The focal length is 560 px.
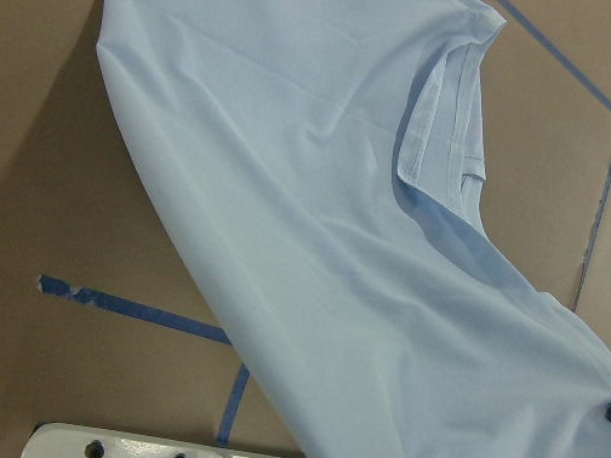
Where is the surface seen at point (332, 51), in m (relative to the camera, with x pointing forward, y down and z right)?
(0.454, -0.141, 0.022)

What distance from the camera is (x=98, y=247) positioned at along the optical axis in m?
0.372

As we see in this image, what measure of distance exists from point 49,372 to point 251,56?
0.836ft

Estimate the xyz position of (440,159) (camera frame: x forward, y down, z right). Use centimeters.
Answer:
(52.0, -6.4, 12.5)

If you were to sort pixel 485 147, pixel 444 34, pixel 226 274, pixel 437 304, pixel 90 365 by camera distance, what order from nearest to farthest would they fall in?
pixel 226 274 < pixel 90 365 < pixel 437 304 < pixel 444 34 < pixel 485 147

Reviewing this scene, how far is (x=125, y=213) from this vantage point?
0.380 metres

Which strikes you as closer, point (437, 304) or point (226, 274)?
point (226, 274)

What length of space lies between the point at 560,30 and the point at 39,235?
1.859 feet

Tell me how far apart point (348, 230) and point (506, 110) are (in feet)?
0.830

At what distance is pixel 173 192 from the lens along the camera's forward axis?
342mm

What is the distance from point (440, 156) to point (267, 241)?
210mm

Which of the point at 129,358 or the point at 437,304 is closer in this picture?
the point at 129,358

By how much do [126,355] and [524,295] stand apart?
323mm

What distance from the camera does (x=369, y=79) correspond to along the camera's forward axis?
475 mm

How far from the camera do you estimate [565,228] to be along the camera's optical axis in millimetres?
643

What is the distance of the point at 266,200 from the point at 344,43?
154 mm

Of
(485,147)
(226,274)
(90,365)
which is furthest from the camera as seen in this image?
(485,147)

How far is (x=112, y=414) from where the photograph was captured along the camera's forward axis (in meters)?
0.377

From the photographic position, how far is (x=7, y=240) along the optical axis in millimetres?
344

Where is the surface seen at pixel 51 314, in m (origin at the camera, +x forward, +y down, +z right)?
(0.358, 0.054, -0.159)

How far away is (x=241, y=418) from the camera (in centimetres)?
42.8

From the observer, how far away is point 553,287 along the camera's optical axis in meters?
0.637

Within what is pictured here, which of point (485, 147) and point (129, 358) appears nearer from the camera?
point (129, 358)
